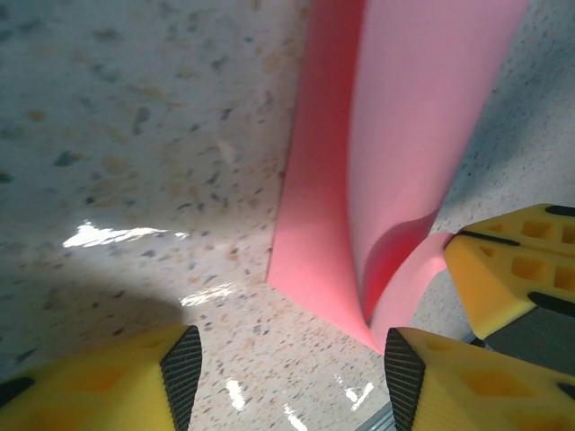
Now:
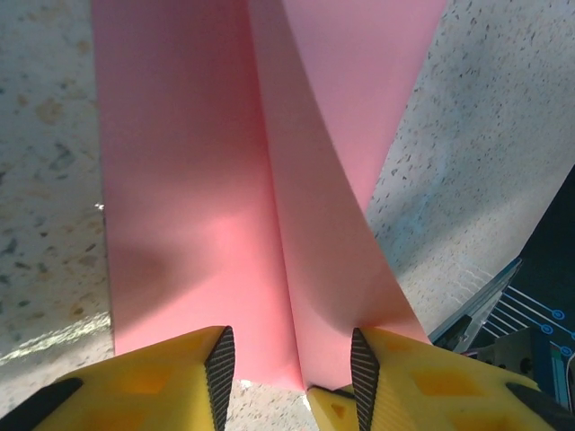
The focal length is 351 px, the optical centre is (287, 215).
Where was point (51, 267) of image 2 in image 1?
[231, 202]
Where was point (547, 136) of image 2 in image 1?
out of view
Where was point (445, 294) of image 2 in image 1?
hidden
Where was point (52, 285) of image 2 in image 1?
[226, 220]
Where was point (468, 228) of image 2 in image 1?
hidden
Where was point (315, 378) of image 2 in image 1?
hidden
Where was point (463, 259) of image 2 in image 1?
hidden
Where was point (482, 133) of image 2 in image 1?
[530, 142]
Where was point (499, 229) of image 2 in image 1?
hidden
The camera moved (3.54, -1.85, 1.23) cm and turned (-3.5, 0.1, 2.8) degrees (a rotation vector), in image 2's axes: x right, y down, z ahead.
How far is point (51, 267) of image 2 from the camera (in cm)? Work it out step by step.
Same point in image 1: (231, 202)
Lens distortion: small
Corrected for the turn = (231, 202) rotated by (3.5, -0.1, -2.8) degrees = (229, 183)
Shift in x = 229 − 51 = 178 px
Pixels from centre = 229 − 287 = -58 px
Depth = (focal length × move right − pixels from centre × move ahead) ÷ shift = (351 × 3.54 − (-58) × 1.23) ÷ 178 = (1242.54 − (-71.34)) ÷ 178 = 1313.88 ÷ 178 = 7.4 cm
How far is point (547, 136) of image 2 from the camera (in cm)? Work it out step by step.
Same point in image 1: out of view, so can't triangulate
Estimated depth ≈ 30.1 cm
